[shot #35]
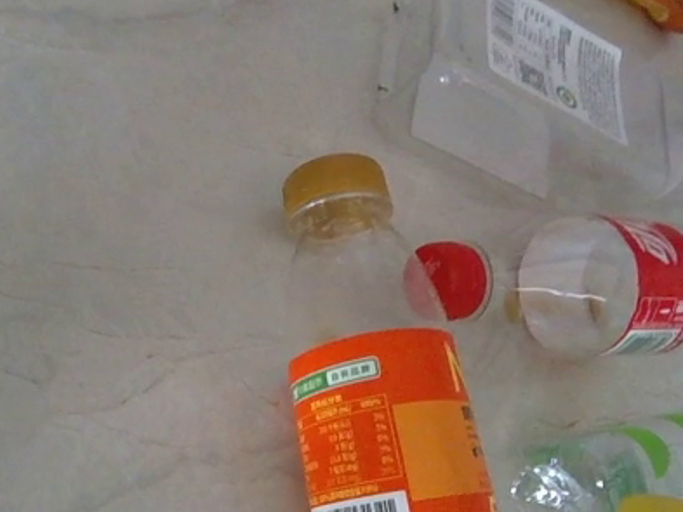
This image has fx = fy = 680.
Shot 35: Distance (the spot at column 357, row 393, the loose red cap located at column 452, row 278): 0.07 metres
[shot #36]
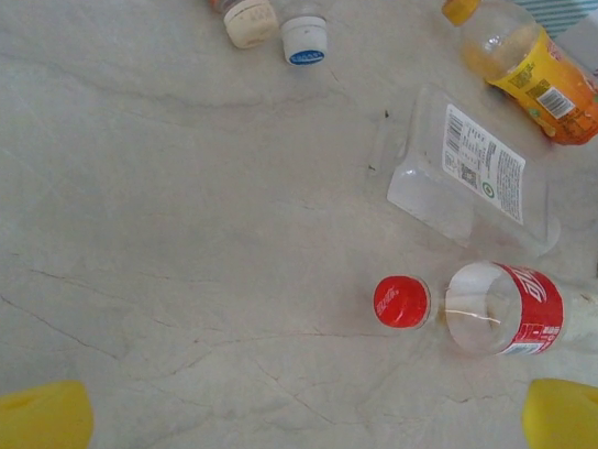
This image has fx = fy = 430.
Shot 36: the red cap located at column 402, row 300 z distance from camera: 0.24 metres
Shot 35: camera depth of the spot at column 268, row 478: 0.23 metres
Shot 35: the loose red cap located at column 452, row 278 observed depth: 0.26 metres
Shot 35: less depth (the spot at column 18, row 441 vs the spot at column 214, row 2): the spot at column 18, row 441
